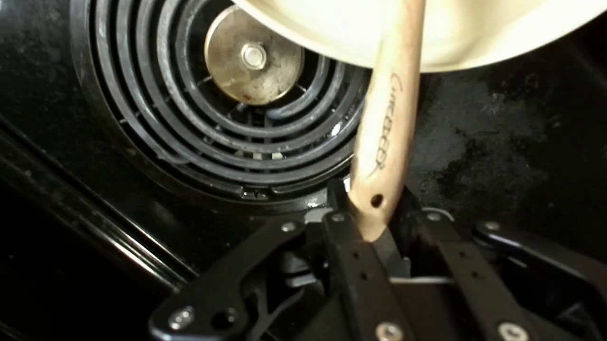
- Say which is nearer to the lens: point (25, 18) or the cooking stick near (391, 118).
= cooking stick near (391, 118)
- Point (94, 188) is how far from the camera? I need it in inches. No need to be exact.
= 10
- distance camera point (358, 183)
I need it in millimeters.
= 142
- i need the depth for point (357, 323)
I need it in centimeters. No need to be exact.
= 7
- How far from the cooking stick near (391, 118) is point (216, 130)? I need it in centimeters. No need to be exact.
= 14
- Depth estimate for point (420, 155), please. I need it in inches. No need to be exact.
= 10
